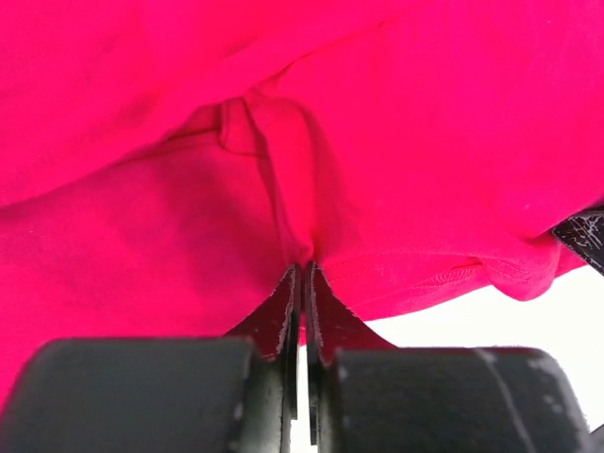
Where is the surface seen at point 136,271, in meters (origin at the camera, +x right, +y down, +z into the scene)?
(-0.061, 0.015, 0.131)

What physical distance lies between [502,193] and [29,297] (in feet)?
0.61

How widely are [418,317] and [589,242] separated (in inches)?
3.37

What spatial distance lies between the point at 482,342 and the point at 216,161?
0.563ft

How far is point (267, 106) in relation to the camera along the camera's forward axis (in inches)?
5.02

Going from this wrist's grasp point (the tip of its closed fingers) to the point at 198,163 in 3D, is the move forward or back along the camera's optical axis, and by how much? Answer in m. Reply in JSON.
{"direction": "back", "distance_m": 0.020}

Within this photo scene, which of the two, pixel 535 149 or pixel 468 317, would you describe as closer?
pixel 535 149

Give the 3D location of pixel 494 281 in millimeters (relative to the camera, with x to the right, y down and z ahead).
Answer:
(91, 26, 180)

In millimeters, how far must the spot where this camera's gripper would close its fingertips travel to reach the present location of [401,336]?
71

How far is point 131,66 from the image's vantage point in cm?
11.5

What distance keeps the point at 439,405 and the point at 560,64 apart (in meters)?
0.18

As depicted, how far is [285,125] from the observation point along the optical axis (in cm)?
13.0

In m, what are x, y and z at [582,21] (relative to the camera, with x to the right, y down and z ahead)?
(0.118, -0.088, 0.157)

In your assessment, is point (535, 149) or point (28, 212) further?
point (535, 149)

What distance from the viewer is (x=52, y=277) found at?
123 mm

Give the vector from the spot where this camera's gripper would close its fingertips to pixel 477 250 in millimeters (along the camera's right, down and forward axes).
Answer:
(72, -9, 2)

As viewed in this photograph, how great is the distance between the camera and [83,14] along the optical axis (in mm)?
109

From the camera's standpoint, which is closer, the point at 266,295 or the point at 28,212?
the point at 28,212

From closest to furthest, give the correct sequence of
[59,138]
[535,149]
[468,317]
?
[59,138], [535,149], [468,317]

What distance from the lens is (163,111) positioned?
4.60 inches

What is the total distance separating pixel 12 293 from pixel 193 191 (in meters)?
0.07

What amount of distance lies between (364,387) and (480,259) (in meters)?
0.15

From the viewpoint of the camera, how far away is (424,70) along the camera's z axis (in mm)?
139

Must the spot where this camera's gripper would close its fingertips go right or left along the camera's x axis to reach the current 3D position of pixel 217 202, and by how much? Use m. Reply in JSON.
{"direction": "left", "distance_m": 0.031}

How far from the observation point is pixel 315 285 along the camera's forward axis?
0.12 metres

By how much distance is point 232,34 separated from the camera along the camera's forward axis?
120 millimetres

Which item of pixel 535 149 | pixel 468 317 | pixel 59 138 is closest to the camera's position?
pixel 59 138
